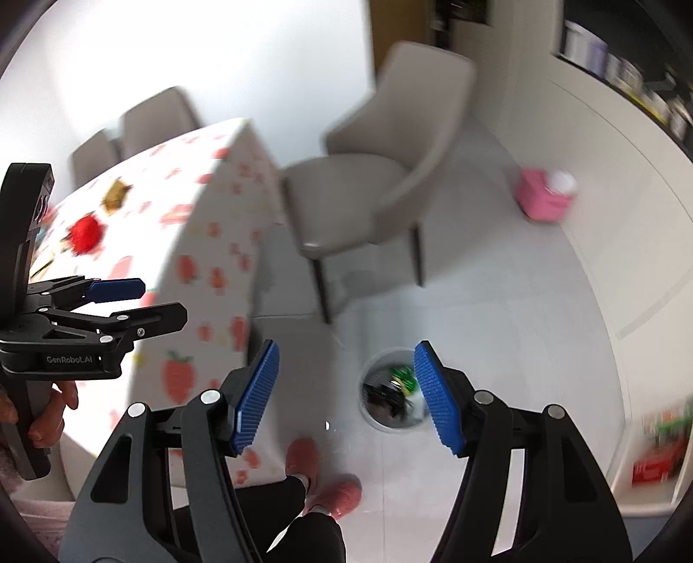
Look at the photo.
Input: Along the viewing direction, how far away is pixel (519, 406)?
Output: 76.1 centimetres.
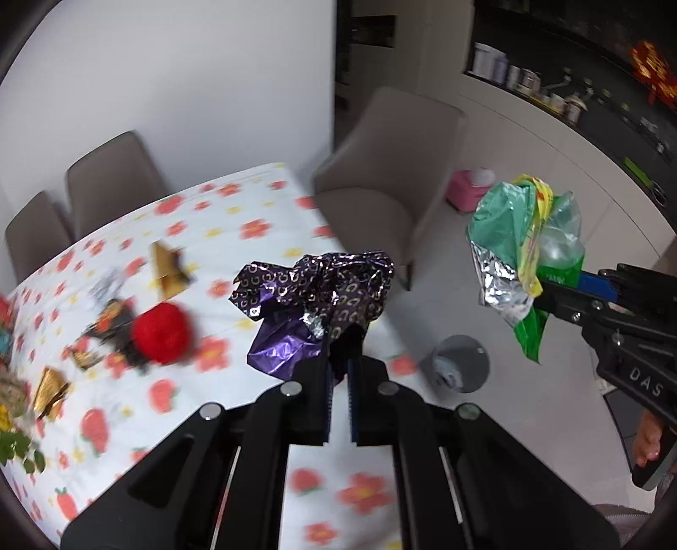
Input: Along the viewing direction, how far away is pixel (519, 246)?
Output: 11.1 centimetres.
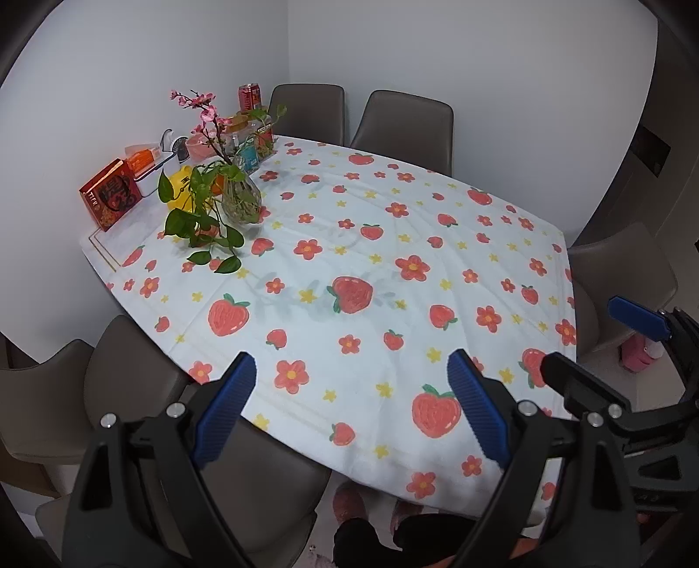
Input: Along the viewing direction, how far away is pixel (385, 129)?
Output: 104.4 centimetres.
